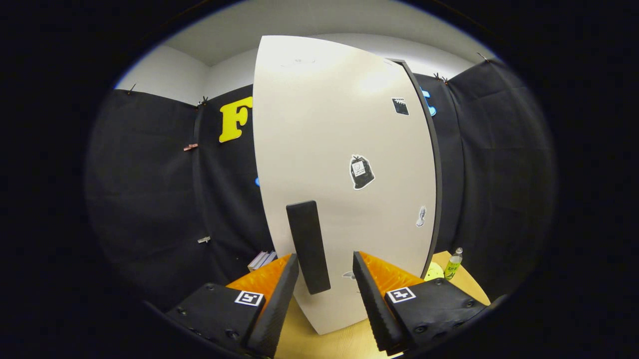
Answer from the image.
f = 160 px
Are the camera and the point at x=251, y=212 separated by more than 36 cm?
Yes
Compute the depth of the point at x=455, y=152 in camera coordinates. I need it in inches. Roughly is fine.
29 in
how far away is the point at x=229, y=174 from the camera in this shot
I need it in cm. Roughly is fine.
86 cm
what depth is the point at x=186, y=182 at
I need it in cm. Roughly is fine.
77 cm
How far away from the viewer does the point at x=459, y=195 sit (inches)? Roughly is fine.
30 in
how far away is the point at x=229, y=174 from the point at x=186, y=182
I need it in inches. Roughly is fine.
13 in
